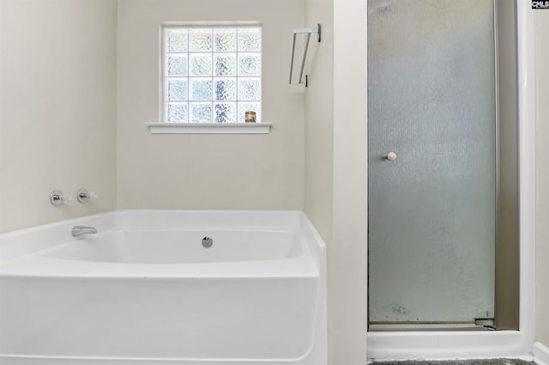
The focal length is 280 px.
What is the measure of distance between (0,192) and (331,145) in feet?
4.15

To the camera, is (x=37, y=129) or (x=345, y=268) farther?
(x=37, y=129)

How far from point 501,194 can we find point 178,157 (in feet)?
5.99

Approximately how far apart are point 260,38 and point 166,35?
667mm

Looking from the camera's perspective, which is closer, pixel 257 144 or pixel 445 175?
pixel 445 175

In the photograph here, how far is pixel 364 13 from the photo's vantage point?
90 cm

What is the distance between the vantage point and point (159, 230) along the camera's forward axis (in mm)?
1872

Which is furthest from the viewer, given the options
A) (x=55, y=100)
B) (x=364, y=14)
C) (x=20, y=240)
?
(x=55, y=100)

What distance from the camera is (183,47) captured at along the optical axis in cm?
206

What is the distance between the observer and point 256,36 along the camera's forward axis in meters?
2.06

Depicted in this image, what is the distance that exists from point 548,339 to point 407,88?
119cm

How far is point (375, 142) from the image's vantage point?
1304mm

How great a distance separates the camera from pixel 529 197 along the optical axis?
1231mm

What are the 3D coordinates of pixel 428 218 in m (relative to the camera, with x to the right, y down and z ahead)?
(0.71, 0.17, 1.30)

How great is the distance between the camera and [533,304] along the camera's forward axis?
1222 mm

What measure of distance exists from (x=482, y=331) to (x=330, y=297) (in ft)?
2.74

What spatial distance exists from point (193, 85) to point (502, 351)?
2296mm

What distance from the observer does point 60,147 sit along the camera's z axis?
1422mm

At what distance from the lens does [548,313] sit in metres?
1.17

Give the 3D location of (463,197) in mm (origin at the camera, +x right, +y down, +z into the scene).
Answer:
(865, 71, 1300)

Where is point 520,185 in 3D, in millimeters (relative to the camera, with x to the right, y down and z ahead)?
(1081, 11, 1250)

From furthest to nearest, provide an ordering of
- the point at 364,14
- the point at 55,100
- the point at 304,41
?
1. the point at 304,41
2. the point at 55,100
3. the point at 364,14
